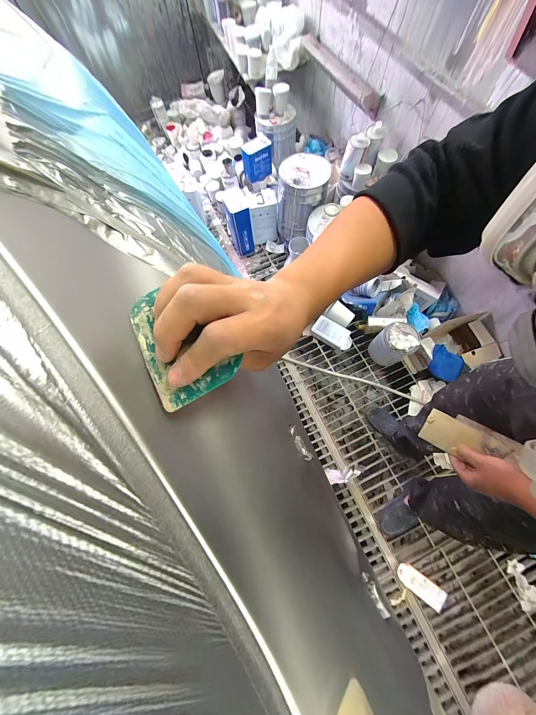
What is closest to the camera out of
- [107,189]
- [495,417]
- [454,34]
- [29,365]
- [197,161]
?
[29,365]

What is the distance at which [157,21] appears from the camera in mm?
1207

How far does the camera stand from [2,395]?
100 millimetres

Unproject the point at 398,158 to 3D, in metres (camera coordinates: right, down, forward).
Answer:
(0.584, -0.893, 1.045)

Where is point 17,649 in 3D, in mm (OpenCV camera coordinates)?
(-78, 91, 72)

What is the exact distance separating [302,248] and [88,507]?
1.106 metres

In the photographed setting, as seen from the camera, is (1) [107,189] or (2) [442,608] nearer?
(1) [107,189]

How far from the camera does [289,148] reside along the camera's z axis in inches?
54.50

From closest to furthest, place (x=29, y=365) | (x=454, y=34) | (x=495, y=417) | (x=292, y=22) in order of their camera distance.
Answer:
(x=29, y=365) < (x=495, y=417) < (x=454, y=34) < (x=292, y=22)

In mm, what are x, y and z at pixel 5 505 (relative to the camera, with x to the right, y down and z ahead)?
(-96, 54, 85)

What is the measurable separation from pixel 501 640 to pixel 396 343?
3.824ft

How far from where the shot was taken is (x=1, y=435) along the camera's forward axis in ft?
0.308

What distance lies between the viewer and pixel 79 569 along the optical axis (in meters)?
0.093

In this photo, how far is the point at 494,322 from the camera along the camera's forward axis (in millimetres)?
1061

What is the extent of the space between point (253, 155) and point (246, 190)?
21.7 centimetres

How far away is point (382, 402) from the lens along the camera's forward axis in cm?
131.7

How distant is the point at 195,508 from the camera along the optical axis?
6.12 inches

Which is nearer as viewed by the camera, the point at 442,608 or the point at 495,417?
the point at 495,417

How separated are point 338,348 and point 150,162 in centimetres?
108.1

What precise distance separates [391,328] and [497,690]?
1.337 m

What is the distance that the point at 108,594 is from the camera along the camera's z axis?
0.096m

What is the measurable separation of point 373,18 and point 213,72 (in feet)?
3.378

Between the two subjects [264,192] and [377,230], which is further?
[264,192]
